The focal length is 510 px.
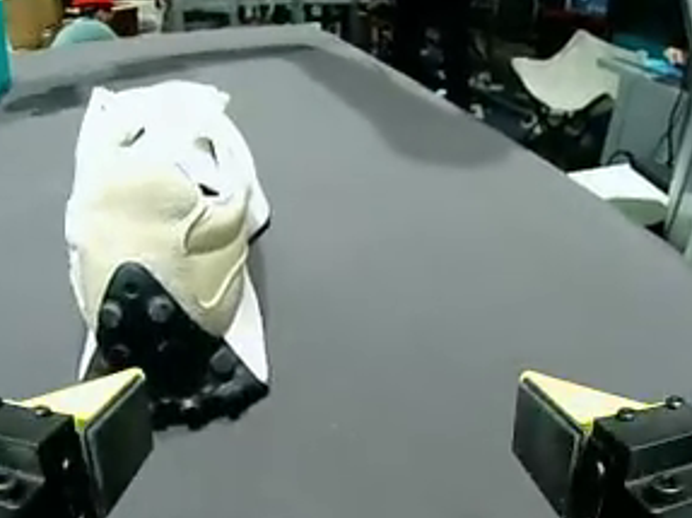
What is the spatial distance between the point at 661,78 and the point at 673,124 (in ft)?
0.501

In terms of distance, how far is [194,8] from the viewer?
2.221 m

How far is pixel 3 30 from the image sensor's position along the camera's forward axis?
60.1cm

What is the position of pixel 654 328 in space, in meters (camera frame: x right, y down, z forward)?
(0.191, 0.049, 0.276)

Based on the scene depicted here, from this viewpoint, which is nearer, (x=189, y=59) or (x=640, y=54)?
(x=189, y=59)

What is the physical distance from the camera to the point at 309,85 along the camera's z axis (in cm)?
65.0

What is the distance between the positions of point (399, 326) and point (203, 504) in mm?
144

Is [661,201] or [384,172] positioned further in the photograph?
[661,201]

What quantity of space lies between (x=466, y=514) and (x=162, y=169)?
17.8 cm

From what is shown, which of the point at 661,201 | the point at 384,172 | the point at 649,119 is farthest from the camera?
the point at 649,119

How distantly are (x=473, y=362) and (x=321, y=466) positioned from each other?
99 mm

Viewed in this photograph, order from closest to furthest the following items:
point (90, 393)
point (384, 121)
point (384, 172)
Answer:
1. point (90, 393)
2. point (384, 172)
3. point (384, 121)

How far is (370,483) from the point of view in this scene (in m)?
0.199

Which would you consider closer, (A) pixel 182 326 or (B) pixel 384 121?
(A) pixel 182 326

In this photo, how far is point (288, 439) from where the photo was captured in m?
0.216

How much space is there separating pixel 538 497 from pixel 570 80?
2.203 m

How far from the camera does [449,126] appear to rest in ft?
1.768

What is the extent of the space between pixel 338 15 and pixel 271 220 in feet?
8.246

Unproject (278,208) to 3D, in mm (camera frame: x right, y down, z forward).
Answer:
(-51, -38, 380)

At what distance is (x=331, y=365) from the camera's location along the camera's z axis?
0.255m

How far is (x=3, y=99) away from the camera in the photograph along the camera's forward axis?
0.593 metres

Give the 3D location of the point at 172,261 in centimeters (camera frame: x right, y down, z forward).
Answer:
(-6.5, 0.2, 18.3)

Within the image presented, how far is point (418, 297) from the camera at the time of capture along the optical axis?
0.303 m
